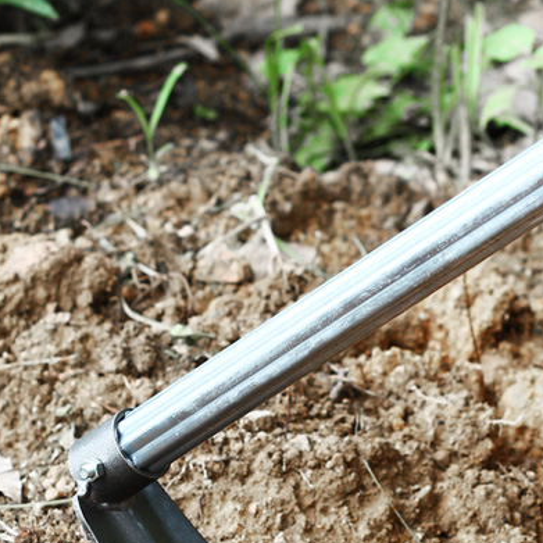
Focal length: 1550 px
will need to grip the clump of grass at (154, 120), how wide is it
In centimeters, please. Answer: Roughly 2.4 cm
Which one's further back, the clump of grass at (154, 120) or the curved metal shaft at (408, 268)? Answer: The clump of grass
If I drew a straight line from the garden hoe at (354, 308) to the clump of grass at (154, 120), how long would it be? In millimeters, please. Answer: Roughly 279 mm
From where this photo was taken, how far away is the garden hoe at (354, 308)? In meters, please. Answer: Roughly 0.605 m
